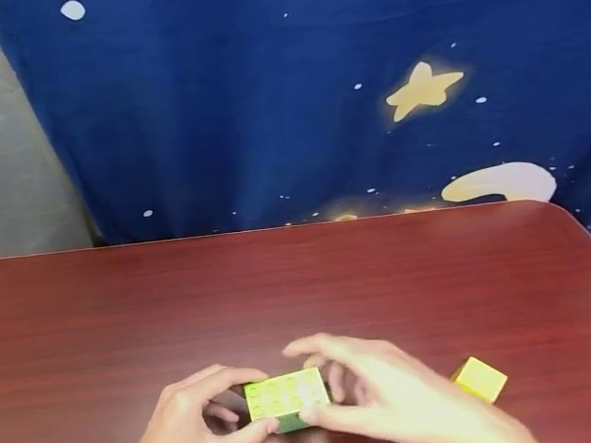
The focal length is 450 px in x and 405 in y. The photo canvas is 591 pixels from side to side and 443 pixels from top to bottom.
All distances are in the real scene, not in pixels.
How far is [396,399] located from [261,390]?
0.341 ft

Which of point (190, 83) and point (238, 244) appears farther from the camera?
point (238, 244)

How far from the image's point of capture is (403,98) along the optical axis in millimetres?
494

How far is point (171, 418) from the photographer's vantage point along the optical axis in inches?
12.73

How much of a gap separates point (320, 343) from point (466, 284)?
0.276 meters

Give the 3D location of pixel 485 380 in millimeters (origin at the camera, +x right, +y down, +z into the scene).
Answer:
(164, 157, 448)

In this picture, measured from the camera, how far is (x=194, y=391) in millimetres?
333

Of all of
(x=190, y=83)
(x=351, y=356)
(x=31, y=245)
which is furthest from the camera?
(x=31, y=245)

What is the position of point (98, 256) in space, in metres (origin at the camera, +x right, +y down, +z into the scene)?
(-0.254, 0.051, 0.550)

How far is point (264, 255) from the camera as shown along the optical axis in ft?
1.843

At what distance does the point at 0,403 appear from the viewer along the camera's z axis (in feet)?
1.289

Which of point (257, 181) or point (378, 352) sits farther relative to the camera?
point (257, 181)

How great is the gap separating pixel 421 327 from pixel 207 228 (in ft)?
0.917

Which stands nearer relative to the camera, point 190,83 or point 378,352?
point 378,352

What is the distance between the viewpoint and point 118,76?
375 millimetres

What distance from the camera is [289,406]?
363 millimetres

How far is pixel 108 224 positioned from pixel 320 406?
1.127 ft

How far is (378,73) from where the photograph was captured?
1.478 ft

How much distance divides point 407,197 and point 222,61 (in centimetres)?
33.6

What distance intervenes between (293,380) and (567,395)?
28.3 centimetres

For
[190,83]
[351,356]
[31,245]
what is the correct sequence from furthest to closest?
1. [31,245]
2. [190,83]
3. [351,356]

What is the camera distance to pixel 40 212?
0.478 meters

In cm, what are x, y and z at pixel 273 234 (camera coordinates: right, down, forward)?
(-3.0, 1.8, 59.8)
